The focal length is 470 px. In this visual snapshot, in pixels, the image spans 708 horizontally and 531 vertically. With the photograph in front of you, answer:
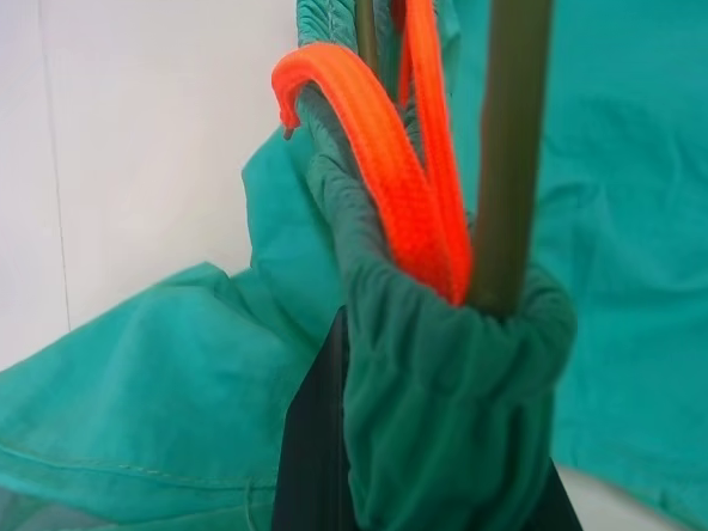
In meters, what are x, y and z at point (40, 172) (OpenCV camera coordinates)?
(-0.189, -0.056, 0.275)

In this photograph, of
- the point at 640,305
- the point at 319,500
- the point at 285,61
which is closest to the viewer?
the point at 319,500

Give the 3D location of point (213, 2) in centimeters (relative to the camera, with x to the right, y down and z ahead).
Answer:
(-8.2, -15.3, 26.8)

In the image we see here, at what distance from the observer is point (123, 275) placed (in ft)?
0.754

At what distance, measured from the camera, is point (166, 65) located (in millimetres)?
265

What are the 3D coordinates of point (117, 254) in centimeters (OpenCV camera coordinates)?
(-12.1, -0.6, 23.6)

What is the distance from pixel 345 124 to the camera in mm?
70

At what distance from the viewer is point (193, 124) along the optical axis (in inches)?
9.64

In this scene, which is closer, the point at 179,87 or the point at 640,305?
the point at 640,305

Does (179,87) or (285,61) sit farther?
(179,87)

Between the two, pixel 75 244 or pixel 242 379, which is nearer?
pixel 242 379

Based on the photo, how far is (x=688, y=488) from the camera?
0.147 m

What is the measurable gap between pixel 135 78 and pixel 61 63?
7.4cm

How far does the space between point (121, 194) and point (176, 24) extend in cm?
11.0

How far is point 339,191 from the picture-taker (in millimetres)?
71

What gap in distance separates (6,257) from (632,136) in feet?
1.049

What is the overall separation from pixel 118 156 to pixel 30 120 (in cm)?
9.2

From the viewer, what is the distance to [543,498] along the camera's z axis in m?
0.058

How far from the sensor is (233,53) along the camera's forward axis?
25.0 cm

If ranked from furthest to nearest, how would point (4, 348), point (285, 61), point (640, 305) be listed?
point (4, 348)
point (640, 305)
point (285, 61)

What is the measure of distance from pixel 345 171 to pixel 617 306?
13.1 cm

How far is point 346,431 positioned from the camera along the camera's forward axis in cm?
6.0

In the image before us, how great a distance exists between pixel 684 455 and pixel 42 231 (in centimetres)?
31.5
